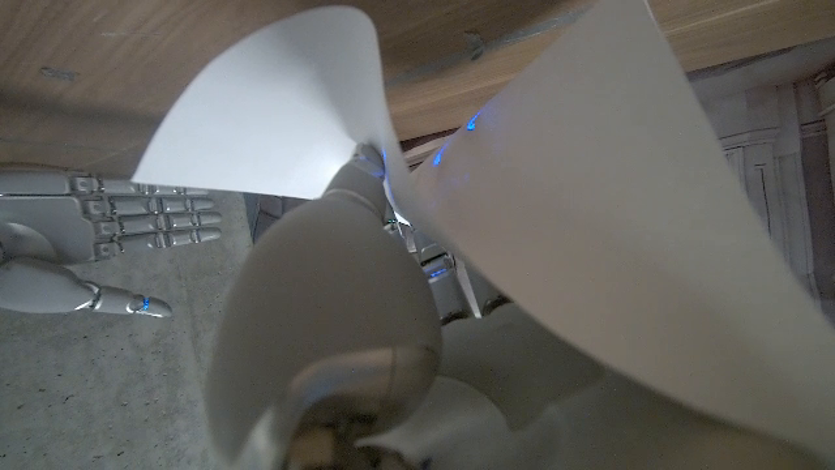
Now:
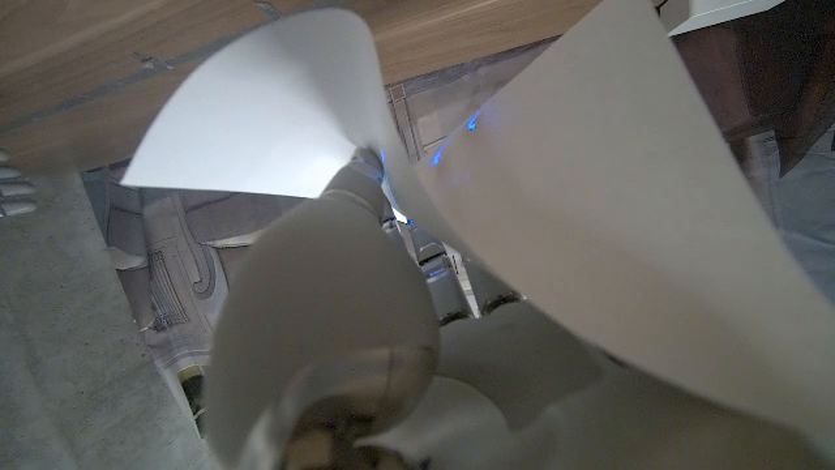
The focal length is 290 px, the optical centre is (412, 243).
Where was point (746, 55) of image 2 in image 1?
out of view
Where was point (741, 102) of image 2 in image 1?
out of view
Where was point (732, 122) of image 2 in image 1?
out of view
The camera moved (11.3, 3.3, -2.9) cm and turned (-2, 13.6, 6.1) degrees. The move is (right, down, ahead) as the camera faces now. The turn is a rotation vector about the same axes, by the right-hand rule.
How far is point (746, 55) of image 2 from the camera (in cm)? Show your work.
In image 1: out of view, so can't triangulate
Estimated depth ≈ 46.5 cm
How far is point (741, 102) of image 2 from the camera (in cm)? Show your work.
In image 1: out of view, so can't triangulate
Estimated depth ≈ 47.6 cm
